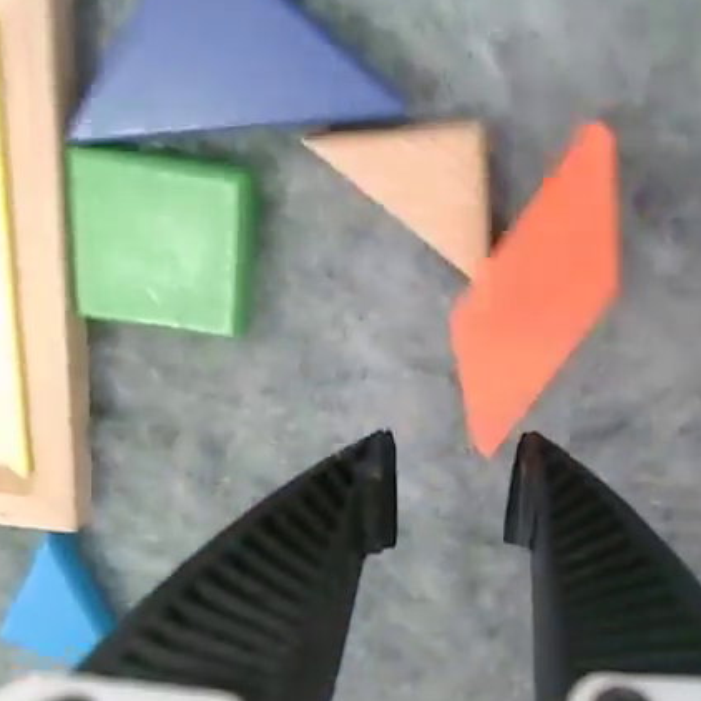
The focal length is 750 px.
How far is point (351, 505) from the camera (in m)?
0.11
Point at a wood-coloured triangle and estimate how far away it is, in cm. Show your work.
Pixel: (422, 180)
Edge pixels: (386, 210), (457, 122)
Apparent size = √((457 - 386)² + (210 - 122)²) = 113 px
Physical size ≈ 2.2 cm
Depth = focal length · physical size / apparent size = 750 · 2.2 / 113 = 14.6 cm
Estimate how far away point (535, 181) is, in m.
0.15
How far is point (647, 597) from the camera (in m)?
0.09
